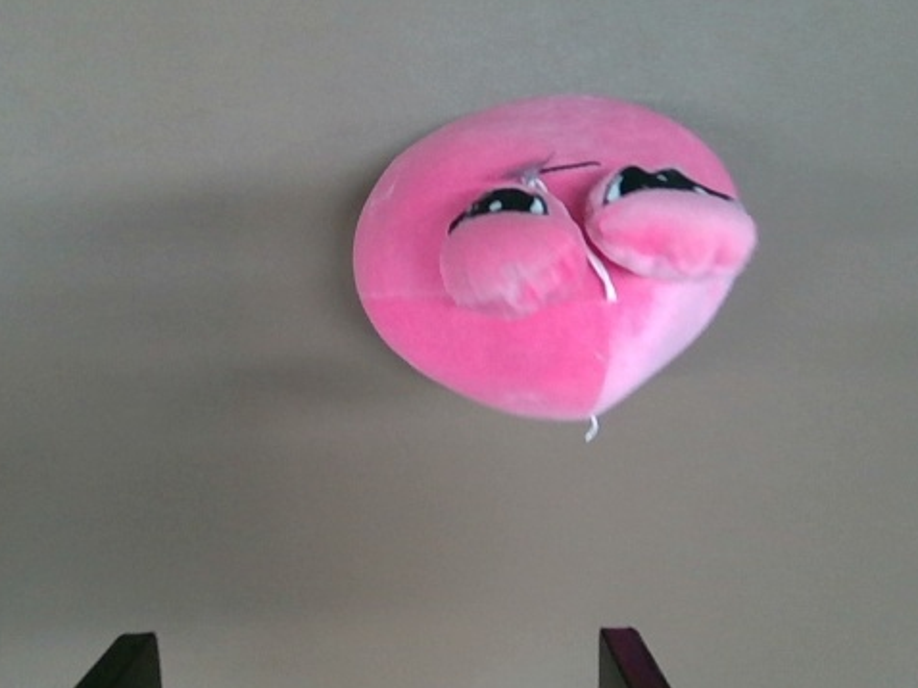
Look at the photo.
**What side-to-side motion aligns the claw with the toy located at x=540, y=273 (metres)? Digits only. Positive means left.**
-0.048

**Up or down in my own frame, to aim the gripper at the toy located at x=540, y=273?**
up

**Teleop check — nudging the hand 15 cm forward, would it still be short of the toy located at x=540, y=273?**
Nope.

